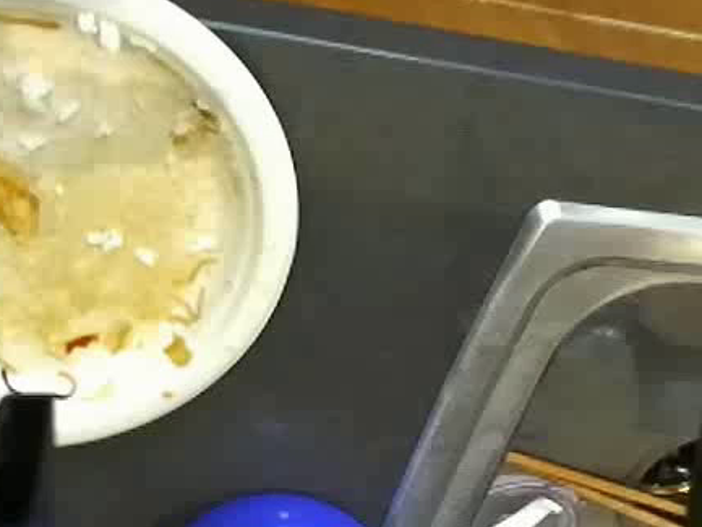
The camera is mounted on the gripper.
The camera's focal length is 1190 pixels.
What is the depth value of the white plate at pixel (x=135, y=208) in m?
0.475
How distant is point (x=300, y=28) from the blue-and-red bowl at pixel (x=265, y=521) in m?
0.228
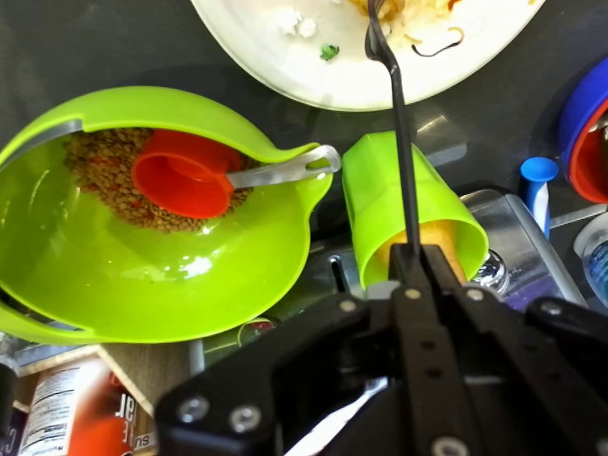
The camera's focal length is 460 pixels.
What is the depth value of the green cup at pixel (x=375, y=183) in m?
0.307
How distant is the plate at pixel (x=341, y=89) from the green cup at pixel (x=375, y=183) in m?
0.065
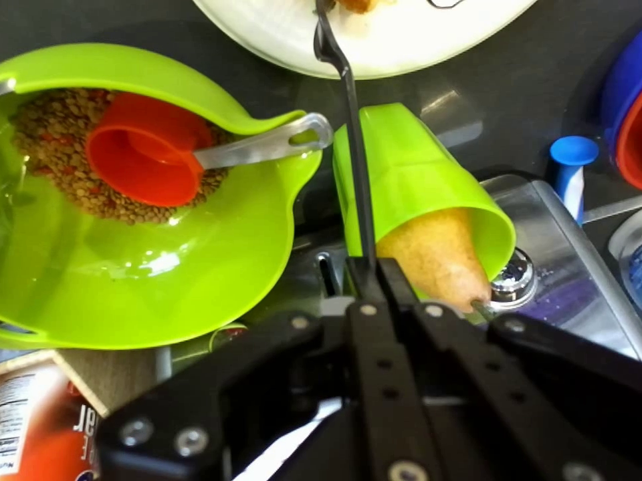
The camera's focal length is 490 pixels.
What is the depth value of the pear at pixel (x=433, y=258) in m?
0.241
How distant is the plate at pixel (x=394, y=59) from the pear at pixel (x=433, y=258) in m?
0.114
